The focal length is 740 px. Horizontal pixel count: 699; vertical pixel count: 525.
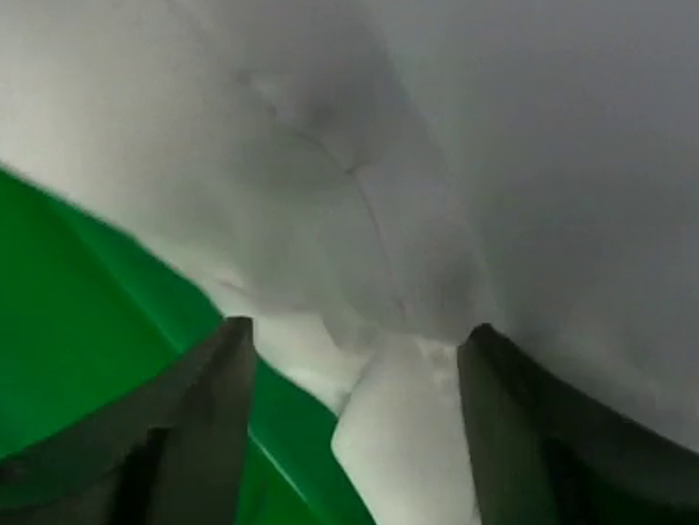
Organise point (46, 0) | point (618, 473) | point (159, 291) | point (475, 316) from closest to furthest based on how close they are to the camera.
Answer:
1. point (618, 473)
2. point (46, 0)
3. point (475, 316)
4. point (159, 291)

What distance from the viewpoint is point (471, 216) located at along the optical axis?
16.7cm

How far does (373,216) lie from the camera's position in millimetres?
162

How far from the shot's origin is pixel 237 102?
6.11 inches

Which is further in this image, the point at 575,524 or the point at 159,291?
the point at 159,291

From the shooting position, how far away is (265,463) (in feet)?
0.687

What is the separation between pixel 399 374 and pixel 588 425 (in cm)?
8.0

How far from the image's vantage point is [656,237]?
0.532 feet

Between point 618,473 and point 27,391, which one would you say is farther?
point 27,391

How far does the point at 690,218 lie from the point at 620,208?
0.049 ft

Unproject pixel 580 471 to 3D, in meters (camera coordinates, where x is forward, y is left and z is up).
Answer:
(0.075, -0.023, -0.021)

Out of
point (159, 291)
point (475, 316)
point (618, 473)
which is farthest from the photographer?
point (159, 291)

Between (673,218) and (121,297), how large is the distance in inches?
5.27

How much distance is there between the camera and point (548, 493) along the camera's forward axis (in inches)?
3.20

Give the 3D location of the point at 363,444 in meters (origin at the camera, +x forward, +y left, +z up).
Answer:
(0.171, -0.003, -0.042)

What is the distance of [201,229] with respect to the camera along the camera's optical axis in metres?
0.158

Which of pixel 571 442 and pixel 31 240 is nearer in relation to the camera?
pixel 571 442

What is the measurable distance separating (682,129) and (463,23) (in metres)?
0.051

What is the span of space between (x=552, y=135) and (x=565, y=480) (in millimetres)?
98

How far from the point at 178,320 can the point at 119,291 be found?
17mm

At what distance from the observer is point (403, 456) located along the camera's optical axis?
17.1 cm

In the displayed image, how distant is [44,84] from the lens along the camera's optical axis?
0.149 metres

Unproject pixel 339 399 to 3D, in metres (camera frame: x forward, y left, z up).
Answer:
(0.173, 0.002, -0.032)
